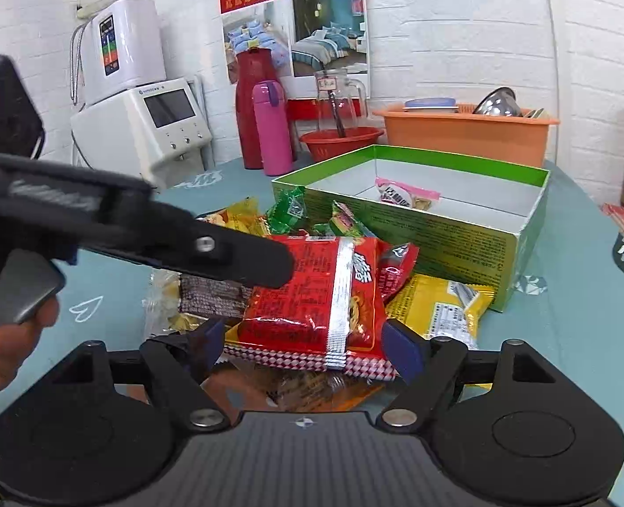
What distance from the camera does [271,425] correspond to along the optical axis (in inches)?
2.18

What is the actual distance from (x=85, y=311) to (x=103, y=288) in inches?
1.83

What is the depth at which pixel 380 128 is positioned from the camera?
0.724 meters

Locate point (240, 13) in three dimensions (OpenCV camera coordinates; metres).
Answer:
(-0.185, -0.627, 0.681)

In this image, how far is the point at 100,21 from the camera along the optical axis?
0.615 metres

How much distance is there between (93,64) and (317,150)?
745mm

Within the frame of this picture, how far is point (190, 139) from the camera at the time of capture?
2.732 ft

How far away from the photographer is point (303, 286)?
181 mm

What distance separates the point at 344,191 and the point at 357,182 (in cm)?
3.1

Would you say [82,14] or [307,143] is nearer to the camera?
[307,143]

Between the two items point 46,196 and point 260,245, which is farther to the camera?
point 260,245

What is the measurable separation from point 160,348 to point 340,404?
11.3cm

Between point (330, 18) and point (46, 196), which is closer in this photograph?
point (46, 196)

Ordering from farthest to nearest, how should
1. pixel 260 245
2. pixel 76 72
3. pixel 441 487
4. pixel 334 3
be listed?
pixel 76 72 > pixel 334 3 > pixel 260 245 > pixel 441 487

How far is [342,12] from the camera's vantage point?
0.598 m

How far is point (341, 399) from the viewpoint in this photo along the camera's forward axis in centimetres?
16.3

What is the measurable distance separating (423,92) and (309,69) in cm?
27.3

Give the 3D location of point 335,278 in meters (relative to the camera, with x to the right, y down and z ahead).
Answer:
(0.013, 0.014, 0.183)

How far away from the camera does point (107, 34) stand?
631mm

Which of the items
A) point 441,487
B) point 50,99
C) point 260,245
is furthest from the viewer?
point 50,99

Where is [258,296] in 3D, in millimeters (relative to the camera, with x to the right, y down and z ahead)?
(-29, 23, 177)

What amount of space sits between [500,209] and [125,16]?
0.964 m

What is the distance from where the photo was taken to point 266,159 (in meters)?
0.653
